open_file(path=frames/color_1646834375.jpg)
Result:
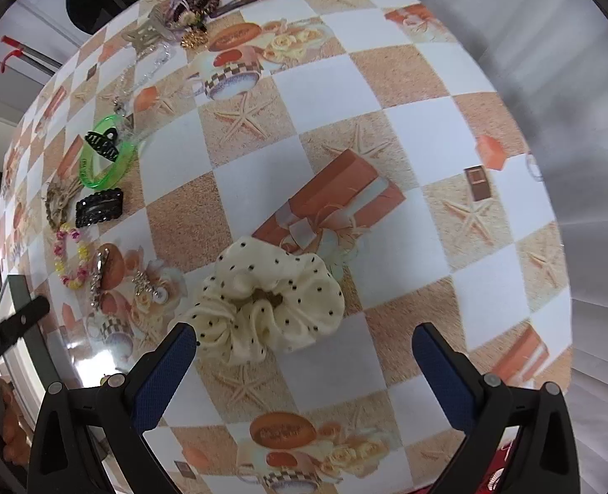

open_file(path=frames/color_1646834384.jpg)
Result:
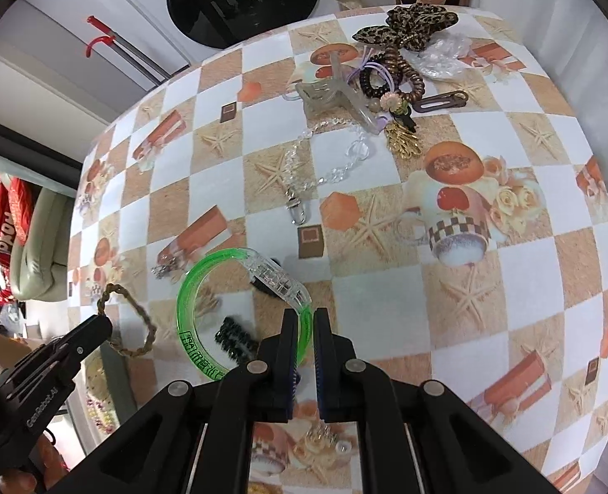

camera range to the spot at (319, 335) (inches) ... 4
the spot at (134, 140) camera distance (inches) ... 12
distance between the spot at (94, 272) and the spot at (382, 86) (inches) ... 17
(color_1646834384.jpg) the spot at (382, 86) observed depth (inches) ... 8
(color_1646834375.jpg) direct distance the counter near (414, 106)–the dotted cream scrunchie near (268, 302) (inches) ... 7
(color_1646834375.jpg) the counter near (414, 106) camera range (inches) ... 6
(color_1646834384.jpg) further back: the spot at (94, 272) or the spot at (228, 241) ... spot at (94, 272)
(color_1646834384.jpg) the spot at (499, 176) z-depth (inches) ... 6
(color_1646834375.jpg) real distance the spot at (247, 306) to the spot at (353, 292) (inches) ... 3
